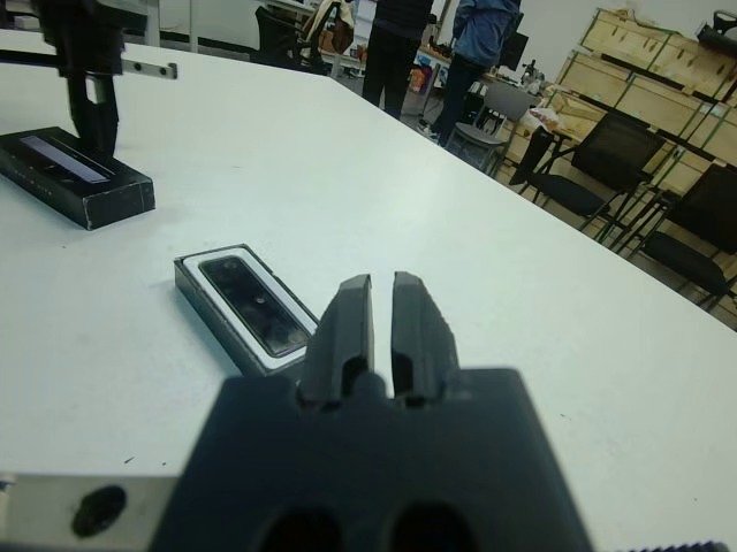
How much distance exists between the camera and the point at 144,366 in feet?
0.586

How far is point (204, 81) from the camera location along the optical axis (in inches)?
21.98

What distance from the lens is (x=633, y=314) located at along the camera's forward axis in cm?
40.8

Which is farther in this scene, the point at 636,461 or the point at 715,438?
the point at 715,438

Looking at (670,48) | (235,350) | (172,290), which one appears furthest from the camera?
(670,48)

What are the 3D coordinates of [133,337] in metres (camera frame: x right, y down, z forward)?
(-0.137, 0.024, 0.188)

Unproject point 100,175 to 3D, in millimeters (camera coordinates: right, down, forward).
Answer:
(-206, -88, 249)

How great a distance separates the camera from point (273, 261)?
275mm

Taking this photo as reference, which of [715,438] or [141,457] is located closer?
[141,457]

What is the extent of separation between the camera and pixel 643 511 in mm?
208

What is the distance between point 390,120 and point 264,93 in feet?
0.898

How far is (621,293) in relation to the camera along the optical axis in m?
0.439

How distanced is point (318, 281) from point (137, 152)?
9.35 inches

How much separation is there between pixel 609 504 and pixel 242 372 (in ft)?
0.762

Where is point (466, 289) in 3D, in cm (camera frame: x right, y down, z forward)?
(8.5, -0.6, 33.5)

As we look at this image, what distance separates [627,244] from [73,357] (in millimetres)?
2789

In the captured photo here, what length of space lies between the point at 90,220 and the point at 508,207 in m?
0.529

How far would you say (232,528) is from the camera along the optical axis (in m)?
0.042

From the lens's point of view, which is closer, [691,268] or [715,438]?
[715,438]

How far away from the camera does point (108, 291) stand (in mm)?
206

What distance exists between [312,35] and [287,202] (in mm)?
2906

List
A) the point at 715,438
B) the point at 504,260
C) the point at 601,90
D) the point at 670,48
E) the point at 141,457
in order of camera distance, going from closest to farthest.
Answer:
the point at 141,457 < the point at 715,438 < the point at 504,260 < the point at 670,48 < the point at 601,90

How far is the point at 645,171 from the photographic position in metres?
2.272
